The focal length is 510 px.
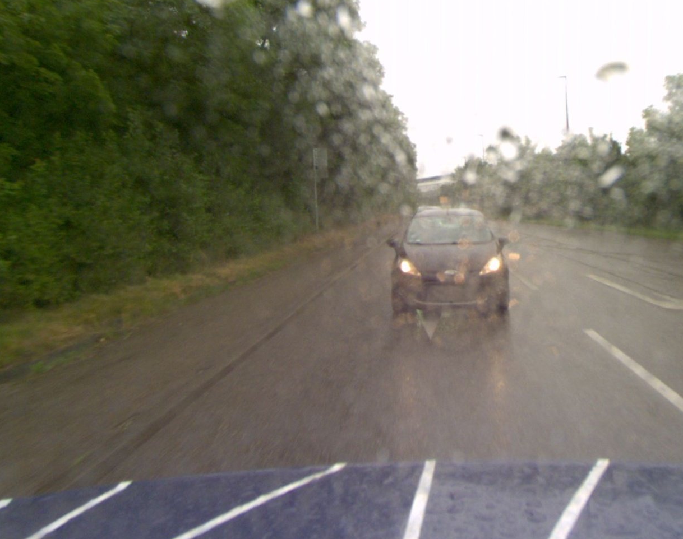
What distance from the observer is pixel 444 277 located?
7.34m

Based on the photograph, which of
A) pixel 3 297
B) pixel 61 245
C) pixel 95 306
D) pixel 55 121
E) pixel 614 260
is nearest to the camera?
pixel 3 297

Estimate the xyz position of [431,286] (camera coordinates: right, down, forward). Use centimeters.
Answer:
(136, 23, 735)

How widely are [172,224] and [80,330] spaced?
3.51 metres

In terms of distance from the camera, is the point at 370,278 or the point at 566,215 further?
the point at 566,215

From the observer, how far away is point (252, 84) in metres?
15.7

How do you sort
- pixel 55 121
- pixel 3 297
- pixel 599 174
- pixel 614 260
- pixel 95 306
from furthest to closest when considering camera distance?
1. pixel 599 174
2. pixel 614 260
3. pixel 55 121
4. pixel 95 306
5. pixel 3 297

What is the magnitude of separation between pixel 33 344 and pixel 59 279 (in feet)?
5.45

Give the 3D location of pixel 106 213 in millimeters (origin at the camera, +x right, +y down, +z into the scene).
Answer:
(-3572, -948, 8810)

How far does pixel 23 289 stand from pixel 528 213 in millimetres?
41460

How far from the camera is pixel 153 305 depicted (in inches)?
366

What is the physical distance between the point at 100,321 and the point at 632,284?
29.7 feet

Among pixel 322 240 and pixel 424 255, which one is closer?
pixel 424 255

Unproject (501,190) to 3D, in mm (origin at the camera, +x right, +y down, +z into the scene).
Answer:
(20120, -9760, 60280)

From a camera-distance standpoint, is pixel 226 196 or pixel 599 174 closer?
pixel 226 196

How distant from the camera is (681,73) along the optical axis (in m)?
20.0

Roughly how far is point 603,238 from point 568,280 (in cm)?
1164

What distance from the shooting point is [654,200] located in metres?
22.1

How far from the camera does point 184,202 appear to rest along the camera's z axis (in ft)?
36.6

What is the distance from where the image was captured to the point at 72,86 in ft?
31.3

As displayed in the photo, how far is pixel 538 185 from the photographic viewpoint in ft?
140

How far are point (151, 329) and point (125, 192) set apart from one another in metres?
2.90

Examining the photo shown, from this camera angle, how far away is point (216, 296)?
10.5m
